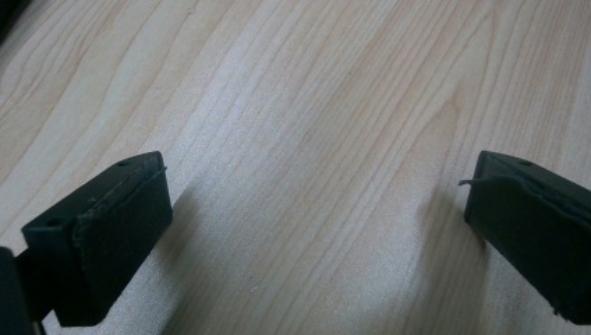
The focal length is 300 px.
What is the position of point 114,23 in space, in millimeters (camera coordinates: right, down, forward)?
(-77, -61, 127)

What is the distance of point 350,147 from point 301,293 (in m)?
0.050

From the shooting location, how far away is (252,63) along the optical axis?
0.389ft

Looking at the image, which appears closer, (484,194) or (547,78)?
(484,194)

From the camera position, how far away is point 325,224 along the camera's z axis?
0.095 meters

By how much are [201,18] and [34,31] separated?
0.227 feet

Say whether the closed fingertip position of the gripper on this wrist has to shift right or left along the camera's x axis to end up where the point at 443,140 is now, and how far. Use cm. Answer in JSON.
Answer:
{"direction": "right", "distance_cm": 4.2}

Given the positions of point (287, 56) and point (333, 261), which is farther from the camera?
point (287, 56)

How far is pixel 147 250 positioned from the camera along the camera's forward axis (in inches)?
2.87

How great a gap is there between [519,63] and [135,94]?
150 mm

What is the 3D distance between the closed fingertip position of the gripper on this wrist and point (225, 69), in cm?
5.5

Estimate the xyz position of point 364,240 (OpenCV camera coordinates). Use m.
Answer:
(0.021, 0.022, 0.093)

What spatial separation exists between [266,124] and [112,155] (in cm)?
5.4

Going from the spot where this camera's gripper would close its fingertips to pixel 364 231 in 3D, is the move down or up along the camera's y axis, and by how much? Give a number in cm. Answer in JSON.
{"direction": "down", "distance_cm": 1.8}

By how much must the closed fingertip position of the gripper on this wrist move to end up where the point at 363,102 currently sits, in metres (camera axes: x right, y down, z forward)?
(0.015, -0.026, 0.000)

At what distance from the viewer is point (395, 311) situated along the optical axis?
0.085 m

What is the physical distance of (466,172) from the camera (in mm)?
102

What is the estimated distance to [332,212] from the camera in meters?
0.096

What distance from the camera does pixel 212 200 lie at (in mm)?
98

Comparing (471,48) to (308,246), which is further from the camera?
(471,48)

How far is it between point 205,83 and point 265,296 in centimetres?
7.9

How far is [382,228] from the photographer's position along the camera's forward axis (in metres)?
0.094

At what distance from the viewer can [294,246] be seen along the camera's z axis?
9.2 centimetres

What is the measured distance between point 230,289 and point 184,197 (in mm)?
33

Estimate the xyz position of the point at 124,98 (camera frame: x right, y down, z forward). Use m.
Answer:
(-0.064, -0.026, 0.112)
